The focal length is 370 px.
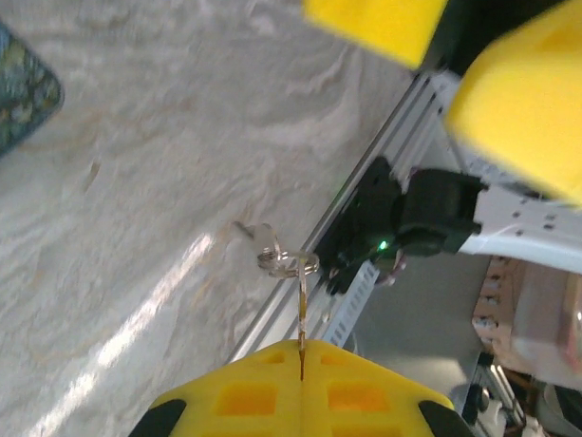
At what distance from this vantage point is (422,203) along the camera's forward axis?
1.200 feet

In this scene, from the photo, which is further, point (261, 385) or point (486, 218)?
point (486, 218)

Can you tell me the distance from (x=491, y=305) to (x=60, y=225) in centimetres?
73.9

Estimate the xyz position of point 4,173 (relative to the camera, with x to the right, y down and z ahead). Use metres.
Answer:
(-0.184, -0.029, 0.236)

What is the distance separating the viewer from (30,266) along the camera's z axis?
9.64 inches

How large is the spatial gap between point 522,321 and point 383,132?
1.463ft

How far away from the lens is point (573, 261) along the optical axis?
0.321 m

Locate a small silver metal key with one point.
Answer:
(301,307)

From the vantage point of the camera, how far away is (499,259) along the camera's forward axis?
2.574ft

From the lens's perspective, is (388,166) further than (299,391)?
Yes

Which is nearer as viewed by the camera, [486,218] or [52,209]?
[52,209]

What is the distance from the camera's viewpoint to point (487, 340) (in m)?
0.719

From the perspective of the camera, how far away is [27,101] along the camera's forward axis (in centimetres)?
18.4

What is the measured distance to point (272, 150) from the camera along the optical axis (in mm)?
389

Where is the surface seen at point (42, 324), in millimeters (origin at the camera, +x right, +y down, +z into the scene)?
(-169, 72, 249)

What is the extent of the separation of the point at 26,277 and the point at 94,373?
8.5 cm

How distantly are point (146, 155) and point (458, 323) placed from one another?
24.74 inches

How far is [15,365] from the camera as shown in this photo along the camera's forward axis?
23.8 centimetres
